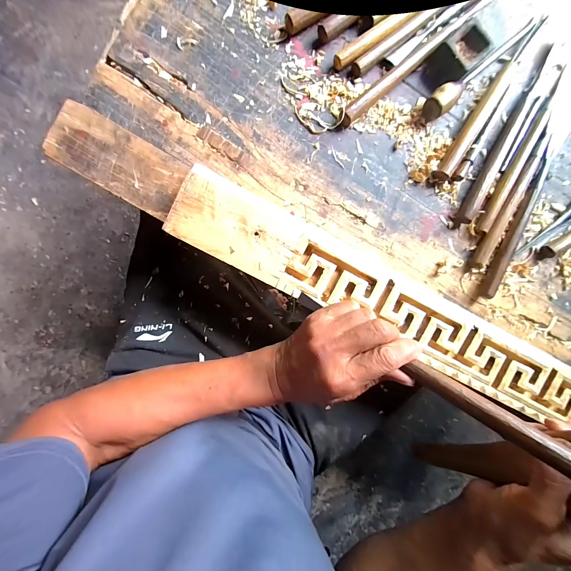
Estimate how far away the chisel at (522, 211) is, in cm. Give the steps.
Opposite edges: (551, 136), (482, 297)
Physical size ≈ 22.2 cm
Size in the image = √((551 - 482)² + (297 - 136)²) = 175 px
Focal length ≈ 260 px
Depth = focal length × physical size / size in the image = 260 × 22.2 / 175 = 33.0 cm
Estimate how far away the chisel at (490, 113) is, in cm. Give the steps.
Opposite edges: (532, 18), (446, 182)
Physical size ≈ 22.8 cm
Size in the image = √((532 - 446)² + (182 - 18)²) = 185 px
Depth = focal length × physical size / size in the image = 260 × 22.8 / 185 = 32.0 cm
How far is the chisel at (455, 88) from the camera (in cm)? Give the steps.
Opposite edges: (421, 119), (531, 17)
Physical size ≈ 18.1 cm
Size in the image = √((531 - 421)² + (119 - 17)²) = 150 px
Depth = focal length × physical size / size in the image = 260 × 18.1 / 150 = 31.4 cm
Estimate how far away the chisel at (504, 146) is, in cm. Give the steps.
Opposite edges: (552, 55), (456, 227)
Physical size ≈ 24.6 cm
Size in the image = √((552 - 456)² + (227 - 55)²) = 197 px
Depth = focal length × physical size / size in the image = 260 × 24.6 / 197 = 32.5 cm
